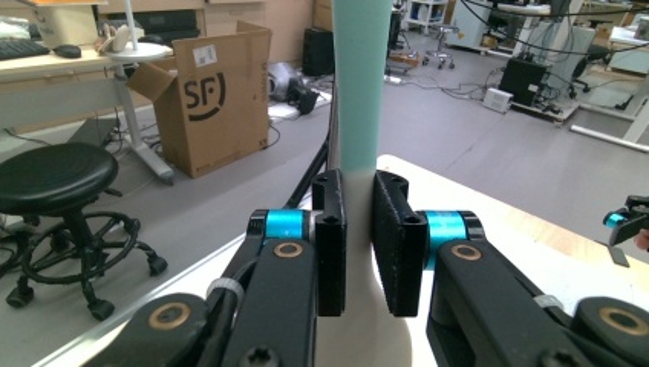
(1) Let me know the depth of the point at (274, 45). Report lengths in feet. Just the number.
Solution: 10.0
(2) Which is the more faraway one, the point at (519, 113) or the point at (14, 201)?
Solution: point at (519, 113)
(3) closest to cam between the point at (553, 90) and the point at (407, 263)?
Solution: point at (407, 263)
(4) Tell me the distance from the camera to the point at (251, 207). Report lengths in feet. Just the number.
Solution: 5.2
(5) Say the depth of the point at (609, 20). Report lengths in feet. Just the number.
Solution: 10.2
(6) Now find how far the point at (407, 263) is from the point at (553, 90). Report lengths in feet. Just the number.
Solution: 11.5
